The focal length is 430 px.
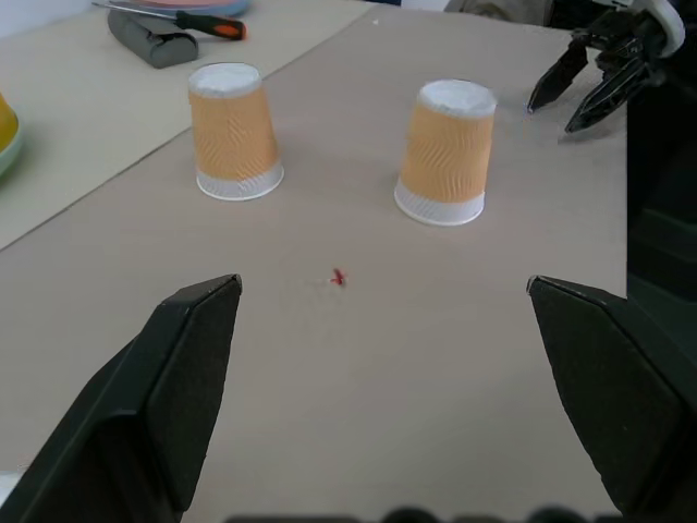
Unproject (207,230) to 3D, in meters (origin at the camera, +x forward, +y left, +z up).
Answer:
(0.311, 0.104, 0.023)

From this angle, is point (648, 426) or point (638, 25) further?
point (638, 25)

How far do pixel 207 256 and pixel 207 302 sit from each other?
0.222 m

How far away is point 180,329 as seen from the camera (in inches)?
2.80

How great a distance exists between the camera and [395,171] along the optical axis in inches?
14.71

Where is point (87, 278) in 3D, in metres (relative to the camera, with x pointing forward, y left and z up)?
(0.277, 0.171, -0.010)

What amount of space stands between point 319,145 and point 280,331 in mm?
212

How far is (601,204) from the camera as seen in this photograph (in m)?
0.345

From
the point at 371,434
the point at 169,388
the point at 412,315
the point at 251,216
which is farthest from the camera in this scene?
the point at 251,216

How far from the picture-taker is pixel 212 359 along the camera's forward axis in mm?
83

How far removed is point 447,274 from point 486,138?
99 mm

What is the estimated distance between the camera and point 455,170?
0.988 feet

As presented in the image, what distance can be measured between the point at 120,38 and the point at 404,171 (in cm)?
49.2

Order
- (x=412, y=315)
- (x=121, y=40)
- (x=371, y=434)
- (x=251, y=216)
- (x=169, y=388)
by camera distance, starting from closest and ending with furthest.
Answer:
(x=169, y=388) → (x=371, y=434) → (x=412, y=315) → (x=251, y=216) → (x=121, y=40)

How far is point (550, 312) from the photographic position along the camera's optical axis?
3.64 inches

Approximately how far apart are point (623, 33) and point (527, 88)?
0.380 ft

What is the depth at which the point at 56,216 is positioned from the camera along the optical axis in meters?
0.323

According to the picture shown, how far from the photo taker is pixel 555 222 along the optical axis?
1.075 ft

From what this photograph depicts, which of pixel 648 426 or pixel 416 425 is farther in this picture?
pixel 416 425

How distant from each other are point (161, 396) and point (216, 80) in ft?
0.952

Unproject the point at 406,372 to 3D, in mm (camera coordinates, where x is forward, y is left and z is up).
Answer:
(233, -30, -59)

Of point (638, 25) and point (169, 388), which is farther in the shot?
point (638, 25)

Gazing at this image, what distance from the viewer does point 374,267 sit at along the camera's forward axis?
0.953 ft
